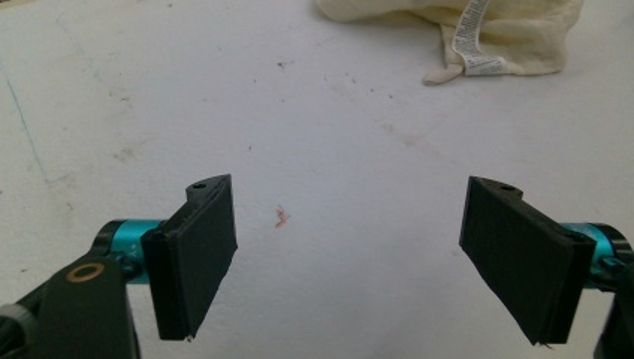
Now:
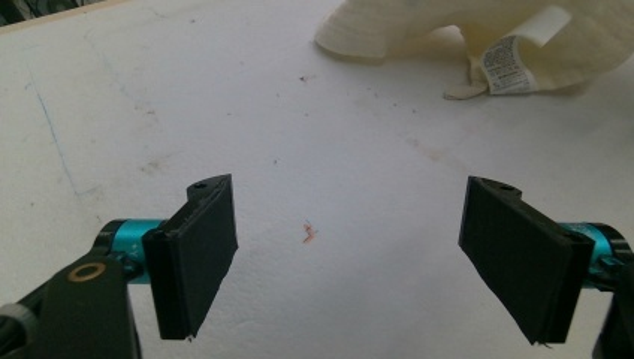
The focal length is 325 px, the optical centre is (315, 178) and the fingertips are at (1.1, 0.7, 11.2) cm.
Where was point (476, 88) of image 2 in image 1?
[452, 71]
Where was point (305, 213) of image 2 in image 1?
[278, 198]
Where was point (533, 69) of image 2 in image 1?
[502, 55]
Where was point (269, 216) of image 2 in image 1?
[242, 201]
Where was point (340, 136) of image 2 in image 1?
[316, 122]
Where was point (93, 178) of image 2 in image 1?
[65, 166]
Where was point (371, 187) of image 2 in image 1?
[345, 173]
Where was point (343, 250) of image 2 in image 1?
[314, 234]
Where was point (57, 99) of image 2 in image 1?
[28, 85]
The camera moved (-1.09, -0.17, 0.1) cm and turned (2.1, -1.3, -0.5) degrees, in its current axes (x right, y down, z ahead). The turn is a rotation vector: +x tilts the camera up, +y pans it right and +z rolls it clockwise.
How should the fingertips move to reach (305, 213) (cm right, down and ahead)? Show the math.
Same point in image 1: (278, 198)
Lens distortion: small
Without the rotation = (278, 198) rotated by (-2.1, 1.3, 0.5) degrees = (285, 210)
Parallax in x = 285 - 305 = -20 px
Pixels from centre = 285 - 315 = -30 px
Depth = (focal length × move right - pixels from centre × move ahead) / parallax = (325 × (-1.09) - (-30) × 0.1) / (-20) = (-354.25 - (-3)) / (-20) = -351.25 / (-20) = 17.6 cm
Right of the camera = (x - centre x) × depth / focal length = (305 - 315) × 17.6 / 325 = -0.5 cm
Down from the camera = (y - centre y) × depth / focal length = (213 - 178) × 17.6 / 325 = 1.9 cm
From the fingertips = (right, down, depth) - fingertips = (-0.5, 1.9, 17.6) - (1.1, 0.7, 11.2) = (-1.6, 1.2, 6.4) cm
Is that point where the fingertips would close? no
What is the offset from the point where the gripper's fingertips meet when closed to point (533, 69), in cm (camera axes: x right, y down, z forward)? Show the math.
Same point in image 1: (502, 55)
Lens distortion: small, but the shift is too small to rely on once the turn is undone
Estimated depth ≈ 24.7 cm
Right of the camera ≈ 16.7 cm
Down from the camera ≈ -8.4 cm
From the fingertips = (right, down, depth) - fingertips = (16.7, -8.4, 24.7) - (1.1, 0.7, 11.2) = (15.6, -9.1, 13.5) cm
Is that point where the fingertips would close? no
